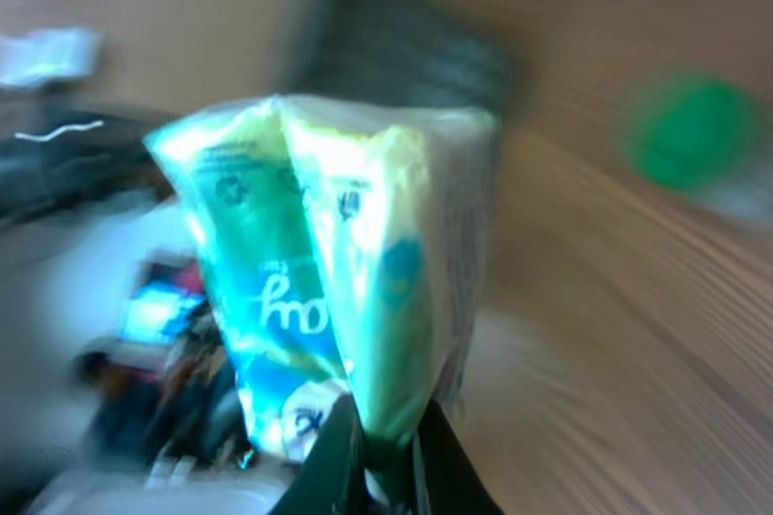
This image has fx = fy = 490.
**Could a parallel gripper set to 8 centimetres close around the green lid? Yes or no?**
yes

**Tell me the distance between the camera and the green lid. Reply in plain English.**
The camera's distance to the green lid comes out to 24.8 centimetres.

